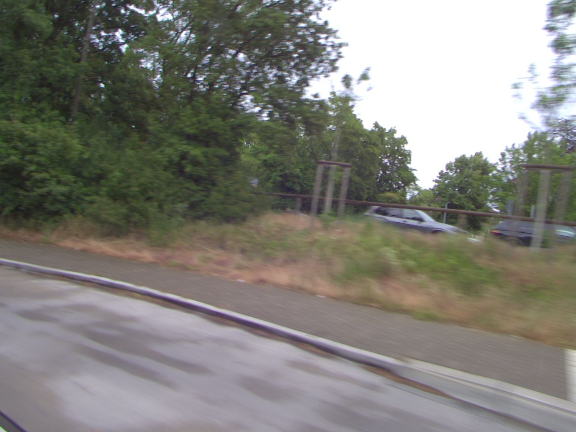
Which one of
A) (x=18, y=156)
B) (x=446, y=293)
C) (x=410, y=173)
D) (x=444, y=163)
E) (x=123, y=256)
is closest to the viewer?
(x=446, y=293)

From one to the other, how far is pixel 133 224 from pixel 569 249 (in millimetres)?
10524

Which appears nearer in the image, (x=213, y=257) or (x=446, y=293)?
(x=446, y=293)

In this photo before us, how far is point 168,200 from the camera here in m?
11.5

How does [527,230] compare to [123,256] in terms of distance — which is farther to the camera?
[527,230]

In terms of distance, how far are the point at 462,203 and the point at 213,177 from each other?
158 ft

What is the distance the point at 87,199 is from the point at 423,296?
8730mm

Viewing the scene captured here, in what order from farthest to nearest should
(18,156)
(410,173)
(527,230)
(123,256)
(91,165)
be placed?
(410,173) → (527,230) → (91,165) → (18,156) → (123,256)

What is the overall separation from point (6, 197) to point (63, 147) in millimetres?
1874

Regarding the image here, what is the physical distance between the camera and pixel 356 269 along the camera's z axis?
324 inches

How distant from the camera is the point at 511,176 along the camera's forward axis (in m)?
31.1

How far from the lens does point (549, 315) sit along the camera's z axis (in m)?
6.49

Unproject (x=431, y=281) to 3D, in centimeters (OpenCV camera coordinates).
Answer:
(290, 129, 828)

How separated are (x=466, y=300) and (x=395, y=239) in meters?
2.66

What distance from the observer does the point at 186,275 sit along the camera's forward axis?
325 inches

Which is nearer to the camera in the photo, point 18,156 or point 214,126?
point 18,156

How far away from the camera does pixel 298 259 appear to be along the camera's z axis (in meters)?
9.54

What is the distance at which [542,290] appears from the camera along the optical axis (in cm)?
760

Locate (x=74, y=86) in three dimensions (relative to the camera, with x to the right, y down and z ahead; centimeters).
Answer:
(-675, -395, 1329)

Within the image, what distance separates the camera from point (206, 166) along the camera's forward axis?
1176 cm

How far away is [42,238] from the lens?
10082mm

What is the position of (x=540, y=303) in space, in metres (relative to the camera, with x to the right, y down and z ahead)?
(4.39, 1.46, 7.07)

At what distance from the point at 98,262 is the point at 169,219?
331cm
